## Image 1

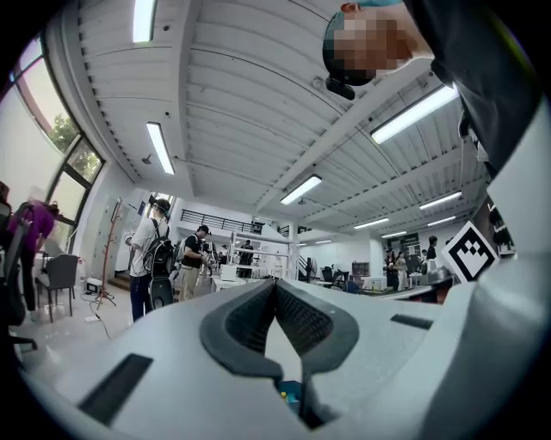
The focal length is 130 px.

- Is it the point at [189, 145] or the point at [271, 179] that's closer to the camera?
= point at [189, 145]
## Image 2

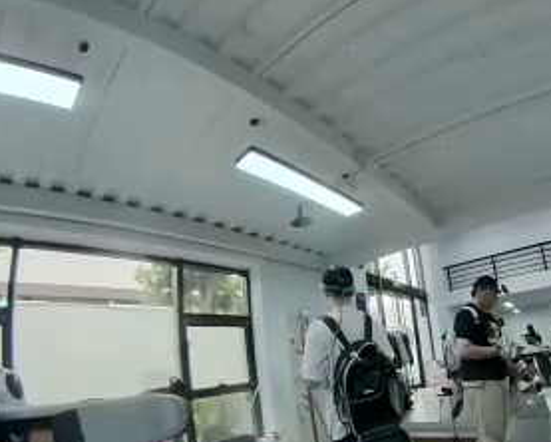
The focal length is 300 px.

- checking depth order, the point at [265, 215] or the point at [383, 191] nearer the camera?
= point at [383, 191]
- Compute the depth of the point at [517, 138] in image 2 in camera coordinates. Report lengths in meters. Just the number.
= 2.16
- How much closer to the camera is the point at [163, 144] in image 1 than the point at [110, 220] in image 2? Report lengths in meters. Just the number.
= 1.59
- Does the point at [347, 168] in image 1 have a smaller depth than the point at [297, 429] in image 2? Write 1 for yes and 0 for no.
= 1
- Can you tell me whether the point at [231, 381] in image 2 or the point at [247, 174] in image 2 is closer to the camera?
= point at [247, 174] in image 2
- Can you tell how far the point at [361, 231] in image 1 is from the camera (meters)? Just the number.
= 4.33
